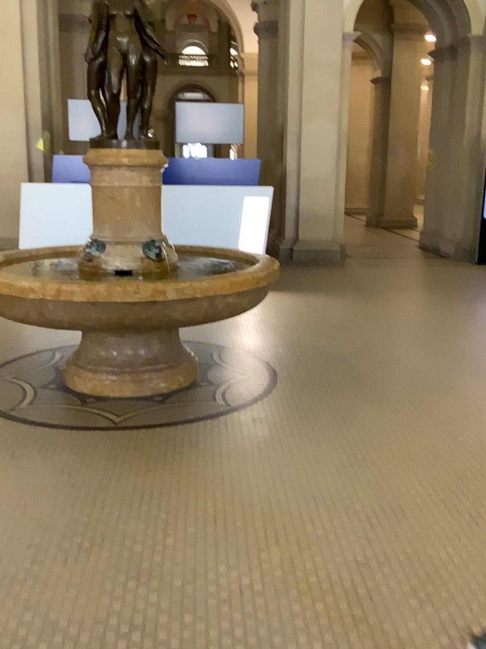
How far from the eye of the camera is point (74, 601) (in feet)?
7.82

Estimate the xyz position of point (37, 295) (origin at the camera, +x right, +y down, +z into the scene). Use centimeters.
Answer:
(-113, -16, 392)

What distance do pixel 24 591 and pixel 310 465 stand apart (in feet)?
4.90

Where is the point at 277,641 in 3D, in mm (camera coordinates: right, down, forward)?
(105, 970, 2190)

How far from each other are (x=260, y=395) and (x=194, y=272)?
87cm

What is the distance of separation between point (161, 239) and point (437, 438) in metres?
2.13

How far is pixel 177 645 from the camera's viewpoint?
2.17 m

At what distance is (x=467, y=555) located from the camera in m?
2.66

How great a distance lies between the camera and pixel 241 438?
12.4 feet

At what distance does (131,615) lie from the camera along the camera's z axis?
231cm

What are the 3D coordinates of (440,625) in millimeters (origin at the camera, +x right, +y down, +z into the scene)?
(628, 955, 2269)

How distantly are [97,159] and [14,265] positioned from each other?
95 cm

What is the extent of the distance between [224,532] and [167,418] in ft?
4.23

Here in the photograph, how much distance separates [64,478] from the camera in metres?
3.29

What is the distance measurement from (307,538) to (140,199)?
8.03ft

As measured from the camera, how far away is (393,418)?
4.06 m

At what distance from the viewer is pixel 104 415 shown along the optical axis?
13.4 feet

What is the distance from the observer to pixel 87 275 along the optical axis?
4.41 meters
